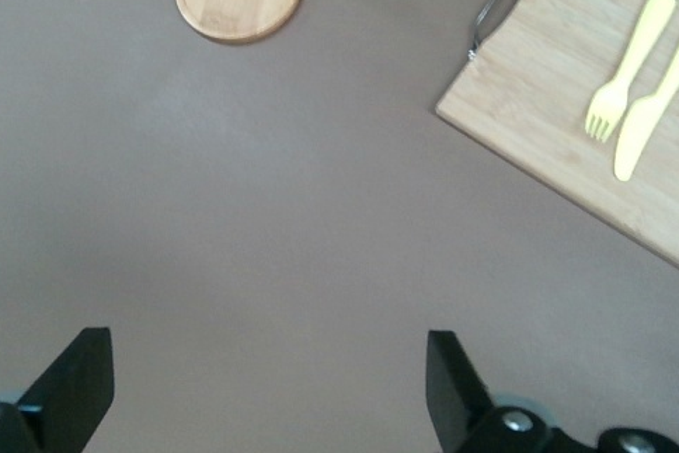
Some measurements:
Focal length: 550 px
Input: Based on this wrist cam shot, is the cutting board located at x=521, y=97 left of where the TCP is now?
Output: No.
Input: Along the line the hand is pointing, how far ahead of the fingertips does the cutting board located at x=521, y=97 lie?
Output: 33.1 centimetres.
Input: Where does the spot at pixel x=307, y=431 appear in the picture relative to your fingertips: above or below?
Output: Below.
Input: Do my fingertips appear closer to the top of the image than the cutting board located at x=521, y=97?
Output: No.
